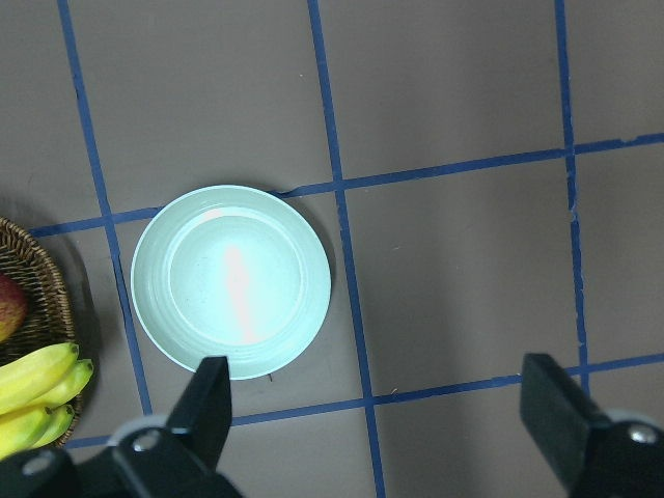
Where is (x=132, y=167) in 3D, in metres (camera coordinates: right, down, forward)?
(-0.209, -0.080, 0.488)

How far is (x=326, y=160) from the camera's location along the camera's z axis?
0.492m

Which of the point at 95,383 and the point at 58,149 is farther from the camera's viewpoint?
the point at 95,383

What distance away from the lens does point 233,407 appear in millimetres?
527

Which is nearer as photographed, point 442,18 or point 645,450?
point 645,450

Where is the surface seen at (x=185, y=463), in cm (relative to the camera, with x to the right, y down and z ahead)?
(-3.0, 4.1, 9.2)

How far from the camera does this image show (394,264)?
1.671ft

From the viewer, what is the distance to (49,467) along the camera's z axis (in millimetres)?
92

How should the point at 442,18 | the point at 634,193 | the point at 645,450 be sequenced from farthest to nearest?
the point at 634,193, the point at 442,18, the point at 645,450

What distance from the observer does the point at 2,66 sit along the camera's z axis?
0.470 metres

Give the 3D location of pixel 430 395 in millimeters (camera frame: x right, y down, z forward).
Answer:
(98, 163, 532)

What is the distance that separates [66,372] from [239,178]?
239mm

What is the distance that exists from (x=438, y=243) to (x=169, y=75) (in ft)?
1.042

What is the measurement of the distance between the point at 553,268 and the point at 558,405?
43.0 centimetres

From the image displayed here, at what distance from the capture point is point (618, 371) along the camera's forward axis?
1.749 feet

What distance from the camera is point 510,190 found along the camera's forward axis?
0.501m

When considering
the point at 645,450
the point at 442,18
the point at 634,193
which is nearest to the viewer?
the point at 645,450

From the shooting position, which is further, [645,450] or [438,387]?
[438,387]

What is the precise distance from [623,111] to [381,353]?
35.2 cm

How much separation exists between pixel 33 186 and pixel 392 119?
368 mm

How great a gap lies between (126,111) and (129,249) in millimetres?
138

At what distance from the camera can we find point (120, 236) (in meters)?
0.498

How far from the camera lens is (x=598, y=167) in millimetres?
500
